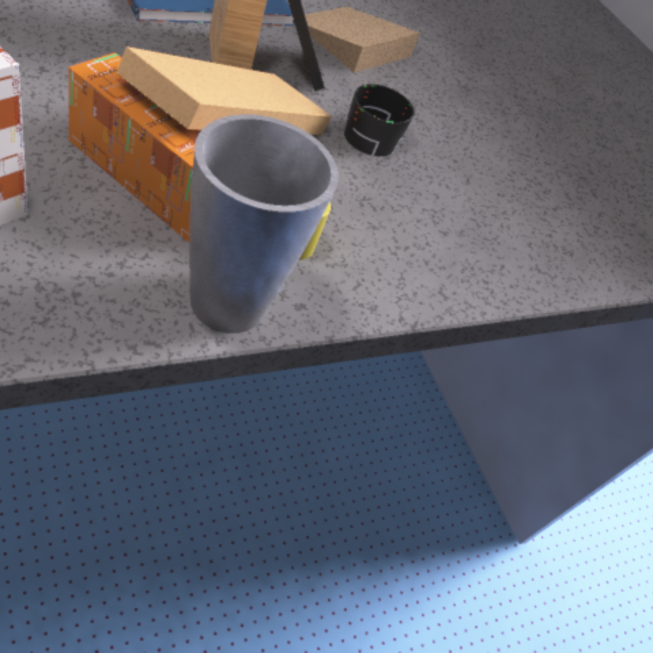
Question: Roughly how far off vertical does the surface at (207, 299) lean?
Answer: 8°

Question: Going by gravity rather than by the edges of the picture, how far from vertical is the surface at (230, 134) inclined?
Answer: 3°

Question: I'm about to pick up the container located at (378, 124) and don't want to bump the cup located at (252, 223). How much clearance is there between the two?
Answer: 19 cm

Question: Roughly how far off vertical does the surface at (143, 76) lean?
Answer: 23°

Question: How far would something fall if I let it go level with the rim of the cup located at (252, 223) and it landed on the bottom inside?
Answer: 12 cm

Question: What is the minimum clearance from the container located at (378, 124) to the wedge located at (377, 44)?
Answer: 8 cm

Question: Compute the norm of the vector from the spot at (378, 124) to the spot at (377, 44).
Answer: 15 cm

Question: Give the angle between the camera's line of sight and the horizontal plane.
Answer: 48°

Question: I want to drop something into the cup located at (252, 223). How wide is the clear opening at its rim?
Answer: 7 cm

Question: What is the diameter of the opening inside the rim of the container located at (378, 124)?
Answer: 5 cm

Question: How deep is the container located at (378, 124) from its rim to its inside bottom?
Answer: 3 cm

